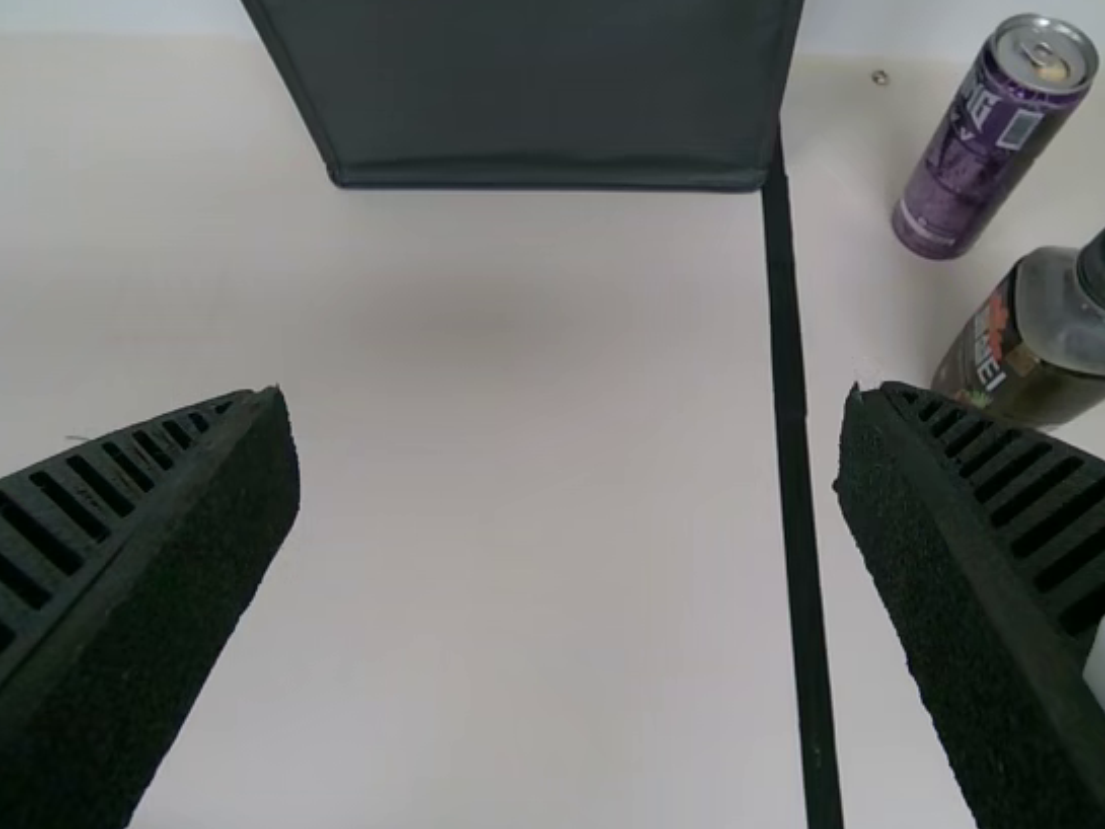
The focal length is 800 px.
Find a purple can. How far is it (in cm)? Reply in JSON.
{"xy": [1033, 73], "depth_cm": 39.5}
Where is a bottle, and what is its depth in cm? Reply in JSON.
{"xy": [1059, 337], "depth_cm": 35.7}
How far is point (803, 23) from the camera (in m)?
0.575
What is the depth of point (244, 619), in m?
0.414
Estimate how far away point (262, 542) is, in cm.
10.3
